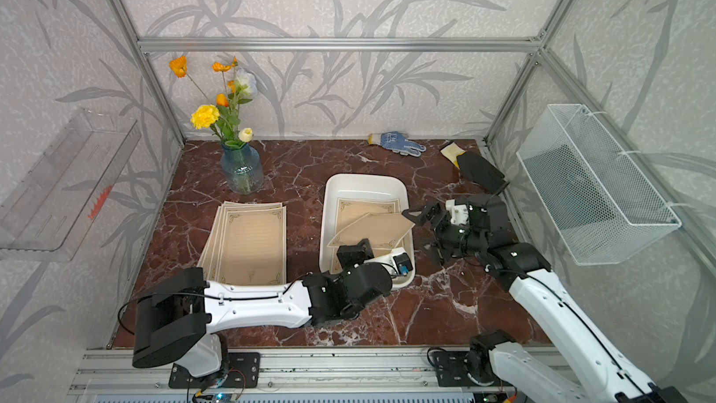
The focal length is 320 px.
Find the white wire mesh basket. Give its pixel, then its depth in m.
(621, 219), 0.598 m
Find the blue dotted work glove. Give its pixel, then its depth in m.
(391, 140), 1.203 m
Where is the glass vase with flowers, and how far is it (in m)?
(243, 170), 0.997 m
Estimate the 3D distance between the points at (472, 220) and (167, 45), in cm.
93.1
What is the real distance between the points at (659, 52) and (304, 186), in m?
0.91
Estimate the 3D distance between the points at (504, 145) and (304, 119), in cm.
74.5
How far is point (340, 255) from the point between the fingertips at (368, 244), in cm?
11.3
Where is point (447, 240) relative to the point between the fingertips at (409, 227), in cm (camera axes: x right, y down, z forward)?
5.2, 0.9, -10.3
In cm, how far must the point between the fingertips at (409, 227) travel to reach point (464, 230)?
14.5
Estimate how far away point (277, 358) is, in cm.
78.4
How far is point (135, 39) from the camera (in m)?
0.93
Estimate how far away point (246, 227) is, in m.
0.99
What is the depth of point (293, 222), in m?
1.00
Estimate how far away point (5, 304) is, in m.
0.59
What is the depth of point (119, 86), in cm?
91.7
